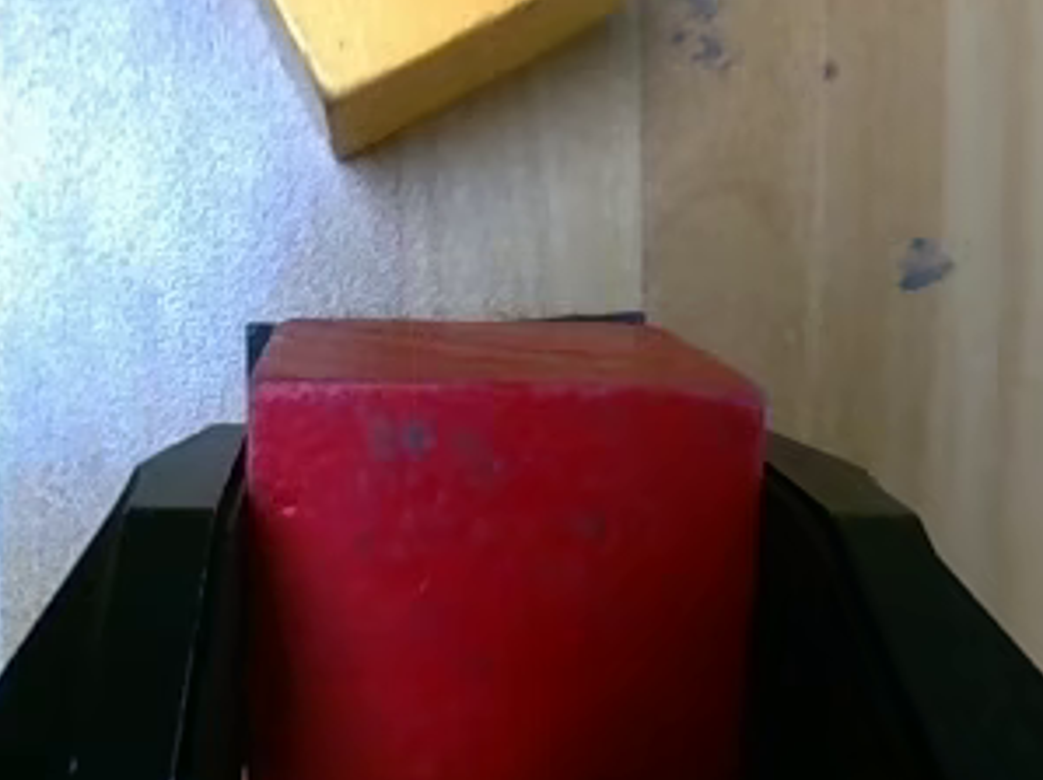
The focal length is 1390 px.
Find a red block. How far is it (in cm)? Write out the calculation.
Pixel: (502, 512)
Edge pixels: (257, 590), (751, 599)
Span in pixels = sqrt((751 - 257)^2 + (599 - 590)^2) = 494 px
Physical span: about 4.1 cm
Distance = focal length * physical span / span in pixels = 1390 * 4.1 / 494 = 11.5 cm
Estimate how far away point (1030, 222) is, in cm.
16.3
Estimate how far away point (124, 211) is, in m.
0.172
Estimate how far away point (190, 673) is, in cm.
9.1
